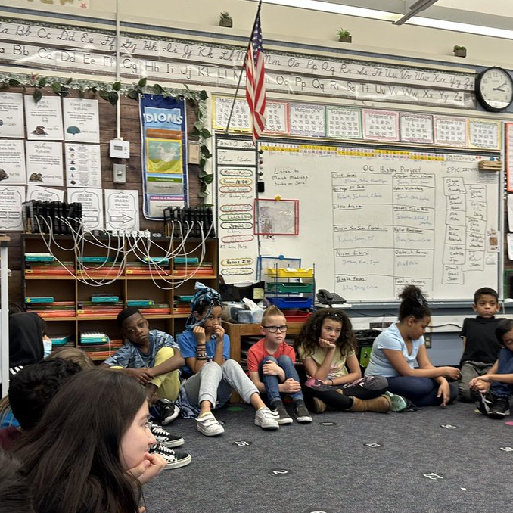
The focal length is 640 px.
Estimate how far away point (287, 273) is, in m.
5.086
